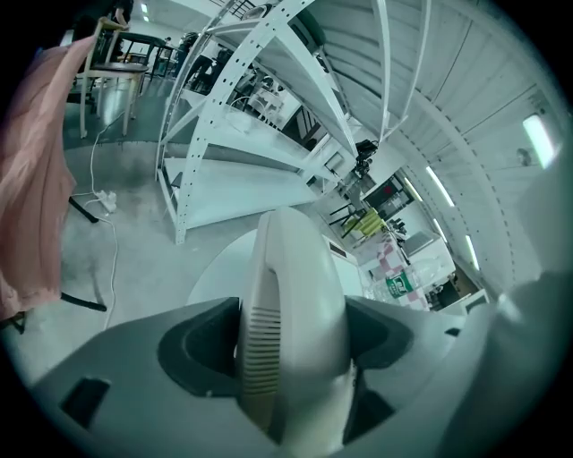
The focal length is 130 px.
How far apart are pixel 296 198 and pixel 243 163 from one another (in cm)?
72.6

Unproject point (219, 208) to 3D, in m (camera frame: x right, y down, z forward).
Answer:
(-0.427, -0.126, 0.794)

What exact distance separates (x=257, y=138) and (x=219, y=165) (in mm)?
694

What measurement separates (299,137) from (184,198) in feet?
17.008

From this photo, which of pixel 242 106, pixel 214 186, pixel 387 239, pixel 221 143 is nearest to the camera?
pixel 221 143

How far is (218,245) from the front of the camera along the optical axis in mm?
855

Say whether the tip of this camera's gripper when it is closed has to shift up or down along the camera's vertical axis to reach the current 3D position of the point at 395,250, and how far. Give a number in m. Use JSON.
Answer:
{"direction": "down", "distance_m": 0.069}

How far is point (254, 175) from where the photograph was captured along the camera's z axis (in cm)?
129.3

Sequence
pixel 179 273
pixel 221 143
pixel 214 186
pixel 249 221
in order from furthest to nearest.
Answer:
pixel 249 221 → pixel 214 186 → pixel 179 273 → pixel 221 143

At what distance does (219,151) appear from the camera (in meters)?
1.007

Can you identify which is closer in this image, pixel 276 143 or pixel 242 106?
pixel 276 143

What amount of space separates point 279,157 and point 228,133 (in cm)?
32.9

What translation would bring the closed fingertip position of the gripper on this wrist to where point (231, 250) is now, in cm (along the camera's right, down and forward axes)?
(-8.8, -2.3, 7.2)

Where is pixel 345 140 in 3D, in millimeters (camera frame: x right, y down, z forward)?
(532, -816, 1065)

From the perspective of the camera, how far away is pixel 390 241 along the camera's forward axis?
71.2cm

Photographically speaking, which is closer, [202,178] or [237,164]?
[202,178]

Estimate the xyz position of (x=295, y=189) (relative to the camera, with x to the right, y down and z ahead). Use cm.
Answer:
(11.2, -53.4, 176.7)

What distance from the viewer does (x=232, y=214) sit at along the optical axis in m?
0.850

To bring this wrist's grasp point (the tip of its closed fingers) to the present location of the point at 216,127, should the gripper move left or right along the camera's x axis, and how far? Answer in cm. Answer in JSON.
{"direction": "left", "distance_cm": 23.2}

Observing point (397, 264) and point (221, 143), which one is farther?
point (397, 264)

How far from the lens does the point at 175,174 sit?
2.280 ft

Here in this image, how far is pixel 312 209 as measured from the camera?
2.225 m

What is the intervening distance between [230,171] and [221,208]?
1.585 ft

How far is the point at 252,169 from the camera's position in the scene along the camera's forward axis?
4.396ft

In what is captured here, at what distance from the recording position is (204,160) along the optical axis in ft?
3.102

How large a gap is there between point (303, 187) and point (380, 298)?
6.347ft

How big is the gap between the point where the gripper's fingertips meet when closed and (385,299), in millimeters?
325
